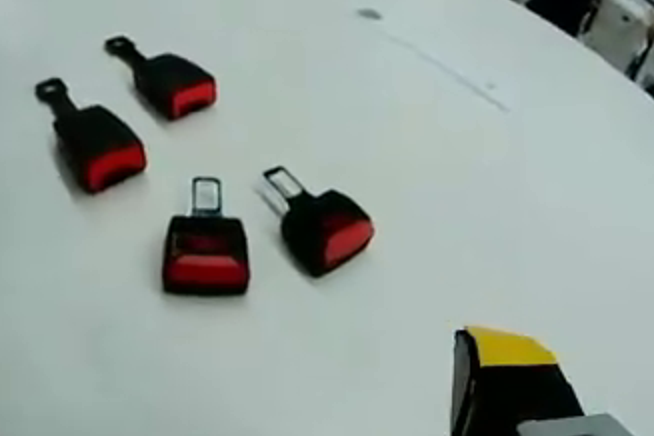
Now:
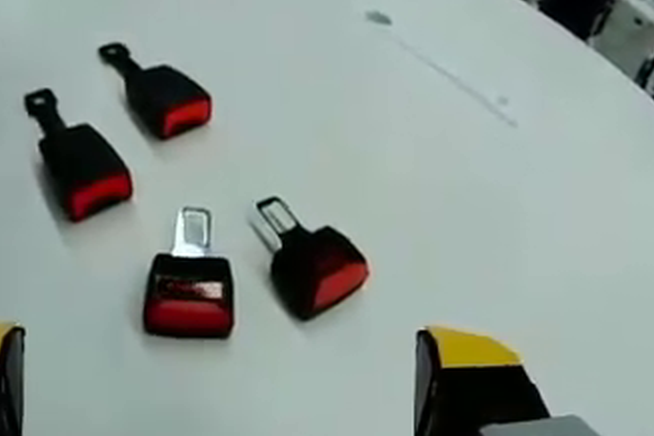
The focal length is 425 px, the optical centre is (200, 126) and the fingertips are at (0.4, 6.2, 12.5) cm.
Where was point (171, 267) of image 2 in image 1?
[188, 227]
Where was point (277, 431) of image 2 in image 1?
[296, 380]
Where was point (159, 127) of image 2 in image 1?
[167, 108]
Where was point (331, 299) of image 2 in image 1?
[340, 256]
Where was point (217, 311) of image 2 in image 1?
[234, 266]
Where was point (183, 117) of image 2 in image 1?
[190, 98]
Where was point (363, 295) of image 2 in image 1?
[371, 252]
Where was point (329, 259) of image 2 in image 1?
[335, 219]
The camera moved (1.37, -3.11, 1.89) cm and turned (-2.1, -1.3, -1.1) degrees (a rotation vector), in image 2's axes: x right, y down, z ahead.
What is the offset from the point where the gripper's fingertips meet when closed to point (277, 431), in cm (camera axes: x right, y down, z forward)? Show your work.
Match in image 1: (296, 380)
Lens distortion: too large to triangulate
Estimated depth ≈ 18.8 cm
Right of the camera ≈ 4.2 cm
Down from the camera ≈ 16.8 cm
Offset = (right, down, depth) - fingertips = (4.2, 16.8, 18.8) - (0.4, 6.2, 12.5) = (3.8, 10.6, 6.3) cm
Is that point where the fingertips would close? no
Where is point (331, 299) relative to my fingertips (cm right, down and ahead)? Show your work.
Match in image 1: (340, 256)
Lens distortion: too large to triangulate
Estimated depth ≈ 23.8 cm
Right of the camera ≈ 8.1 cm
Down from the camera ≈ 10.6 cm
Offset = (right, down, depth) - fingertips = (8.1, 10.6, 23.8) - (0.4, 6.2, 12.5) = (7.7, 4.4, 11.3) cm
Is that point where the fingertips would close? no
